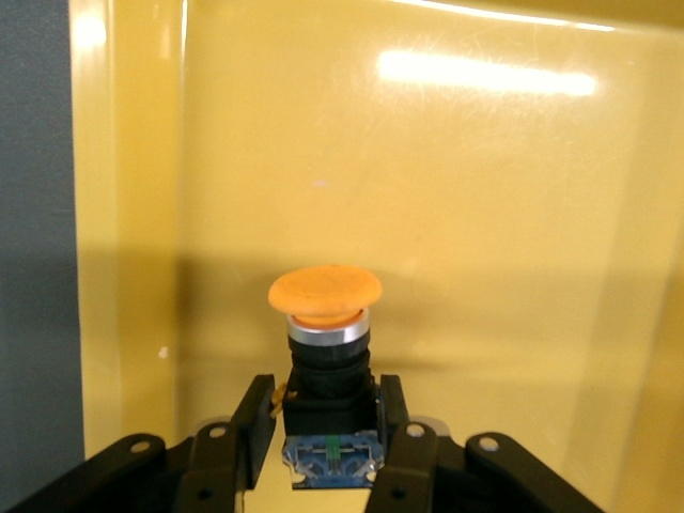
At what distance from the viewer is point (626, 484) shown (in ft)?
0.673

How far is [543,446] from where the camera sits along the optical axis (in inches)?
7.88

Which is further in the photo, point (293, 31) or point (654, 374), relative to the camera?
point (654, 374)

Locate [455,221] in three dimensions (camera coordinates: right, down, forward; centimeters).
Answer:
(4.7, -1.5, 17.6)

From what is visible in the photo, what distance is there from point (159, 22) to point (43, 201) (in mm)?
88

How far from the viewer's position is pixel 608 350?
0.627ft

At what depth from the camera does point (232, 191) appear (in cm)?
16.9

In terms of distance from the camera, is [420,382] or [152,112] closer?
[152,112]

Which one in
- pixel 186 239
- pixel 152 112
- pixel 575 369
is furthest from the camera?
pixel 575 369

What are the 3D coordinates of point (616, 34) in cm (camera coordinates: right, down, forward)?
(10.8, -8.9, 16.3)

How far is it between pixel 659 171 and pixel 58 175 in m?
0.253

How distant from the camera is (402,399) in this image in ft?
0.458

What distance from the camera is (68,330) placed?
181mm

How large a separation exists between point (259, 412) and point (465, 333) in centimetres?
9.8

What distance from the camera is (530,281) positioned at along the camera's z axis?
18.3 cm

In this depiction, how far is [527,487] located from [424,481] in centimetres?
2.4

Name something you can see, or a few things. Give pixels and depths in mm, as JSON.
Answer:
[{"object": "yellow tray", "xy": [481, 214], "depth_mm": 176}]

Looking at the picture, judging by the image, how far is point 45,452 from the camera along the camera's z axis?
19.2 centimetres
